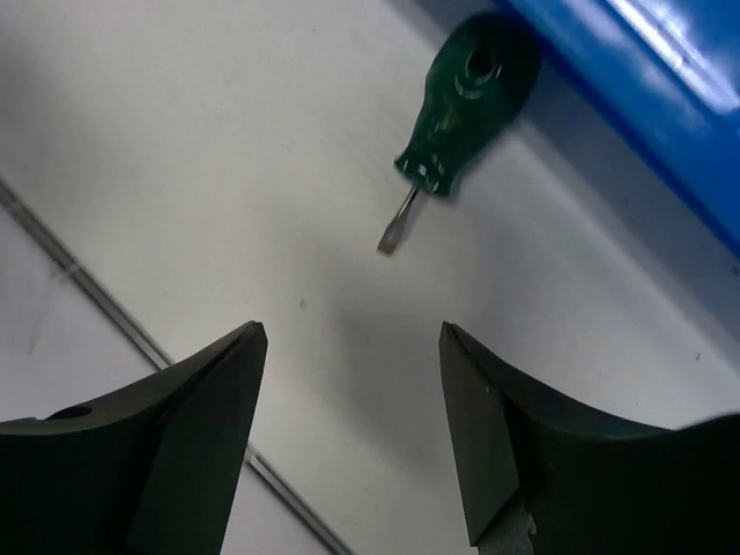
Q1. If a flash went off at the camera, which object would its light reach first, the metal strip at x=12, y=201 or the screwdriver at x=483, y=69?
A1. the screwdriver

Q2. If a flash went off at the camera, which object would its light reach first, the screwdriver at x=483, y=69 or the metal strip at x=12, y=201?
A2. the screwdriver

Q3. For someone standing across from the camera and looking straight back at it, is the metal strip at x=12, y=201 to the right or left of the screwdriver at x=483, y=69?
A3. right

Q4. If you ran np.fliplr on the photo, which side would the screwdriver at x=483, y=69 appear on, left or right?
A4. left

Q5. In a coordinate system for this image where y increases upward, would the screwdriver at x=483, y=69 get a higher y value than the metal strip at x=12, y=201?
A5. yes

